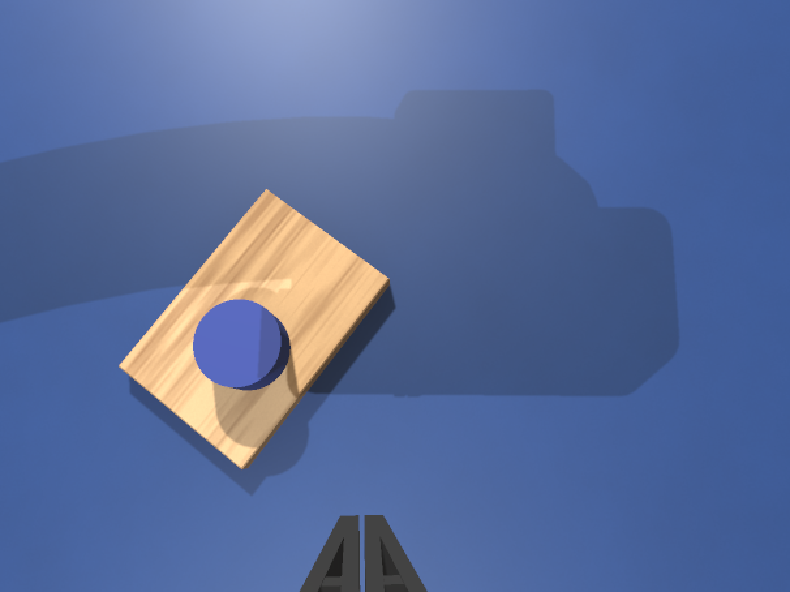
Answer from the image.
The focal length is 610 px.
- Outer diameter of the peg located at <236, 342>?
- approx. 2.9 centimetres
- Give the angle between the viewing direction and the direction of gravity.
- approx. 12°
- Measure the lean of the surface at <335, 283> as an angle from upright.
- approx. 90°
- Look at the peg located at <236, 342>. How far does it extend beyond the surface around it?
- approx. 1.7 centimetres
